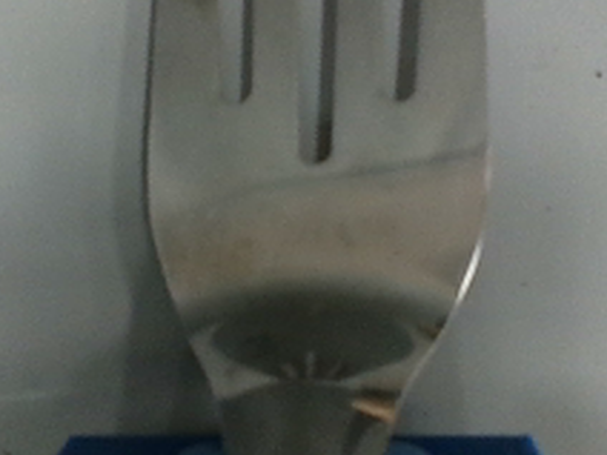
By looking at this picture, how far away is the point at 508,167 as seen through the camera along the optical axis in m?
0.113

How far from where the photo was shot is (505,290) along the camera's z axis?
10.9cm

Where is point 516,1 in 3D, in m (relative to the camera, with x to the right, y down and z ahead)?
(0.029, -0.030, 0.119)

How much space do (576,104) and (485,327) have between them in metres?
0.032

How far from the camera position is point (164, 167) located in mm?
102

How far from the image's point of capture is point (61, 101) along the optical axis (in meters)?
0.116

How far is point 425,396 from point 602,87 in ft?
0.152

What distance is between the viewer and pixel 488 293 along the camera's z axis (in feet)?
0.359

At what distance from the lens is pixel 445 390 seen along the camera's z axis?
0.351ft

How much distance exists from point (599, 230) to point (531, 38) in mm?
27

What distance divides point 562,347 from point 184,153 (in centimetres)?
5.1

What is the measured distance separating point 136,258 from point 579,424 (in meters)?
0.058

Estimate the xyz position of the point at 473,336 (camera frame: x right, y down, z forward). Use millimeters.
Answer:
(21, 13, 108)

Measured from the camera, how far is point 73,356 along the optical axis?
0.108m

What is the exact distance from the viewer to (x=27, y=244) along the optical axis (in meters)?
0.112

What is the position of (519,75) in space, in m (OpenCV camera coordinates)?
(0.029, -0.020, 0.116)

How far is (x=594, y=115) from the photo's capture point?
11.4 cm
